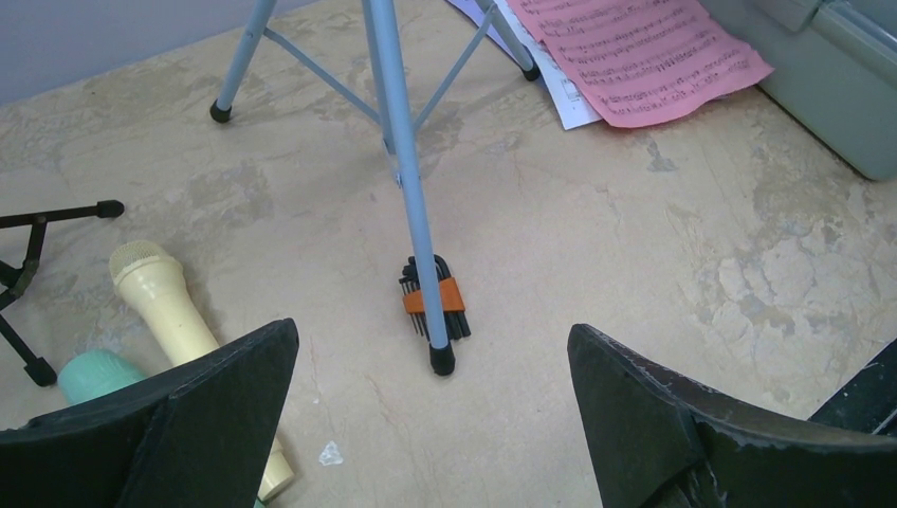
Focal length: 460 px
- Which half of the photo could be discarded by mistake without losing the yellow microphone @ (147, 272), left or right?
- Right.
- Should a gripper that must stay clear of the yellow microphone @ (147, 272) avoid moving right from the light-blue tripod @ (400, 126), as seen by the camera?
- No.
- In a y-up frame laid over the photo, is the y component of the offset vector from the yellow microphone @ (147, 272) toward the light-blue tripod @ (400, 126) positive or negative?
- Positive.
